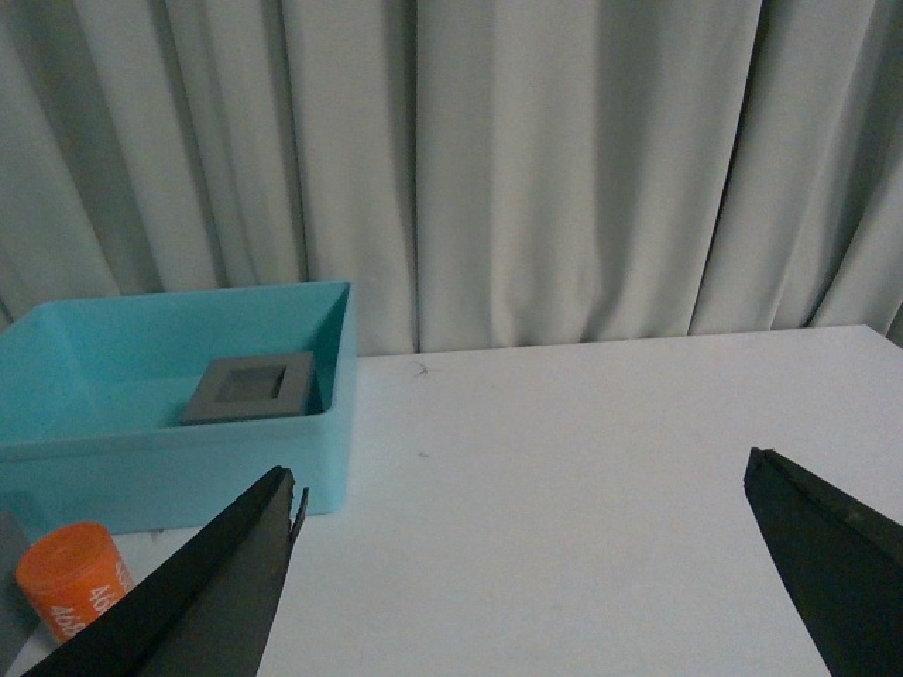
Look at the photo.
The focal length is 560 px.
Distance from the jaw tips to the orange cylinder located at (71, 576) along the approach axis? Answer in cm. About 12.1cm
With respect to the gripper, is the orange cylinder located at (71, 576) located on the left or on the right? Left
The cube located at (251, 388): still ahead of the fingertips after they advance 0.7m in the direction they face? No
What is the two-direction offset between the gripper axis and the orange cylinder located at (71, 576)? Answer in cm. 21.4cm to the left / 18.9cm down
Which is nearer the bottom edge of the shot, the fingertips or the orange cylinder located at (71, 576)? The orange cylinder located at (71, 576)
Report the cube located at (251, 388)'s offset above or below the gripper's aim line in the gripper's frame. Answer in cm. 18.8cm down
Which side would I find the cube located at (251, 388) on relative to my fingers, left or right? Left
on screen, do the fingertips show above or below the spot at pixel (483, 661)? Above
